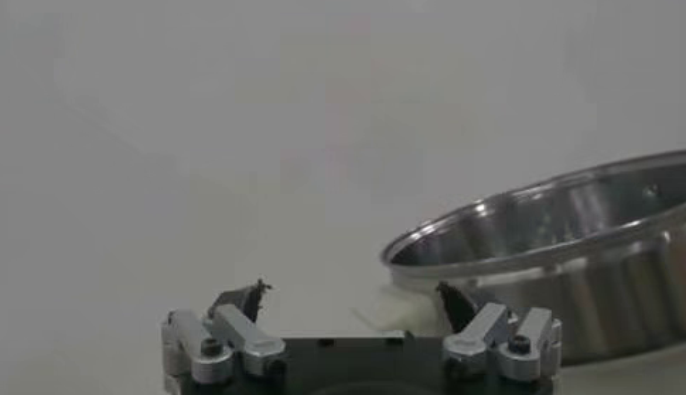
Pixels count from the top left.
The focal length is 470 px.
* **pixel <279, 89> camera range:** 641 millimetres
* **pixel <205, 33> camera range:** 613 millimetres
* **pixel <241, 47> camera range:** 625 millimetres
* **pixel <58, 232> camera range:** 599 millimetres
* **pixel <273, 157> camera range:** 649 millimetres
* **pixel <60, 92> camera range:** 580 millimetres
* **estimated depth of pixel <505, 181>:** 732 millimetres
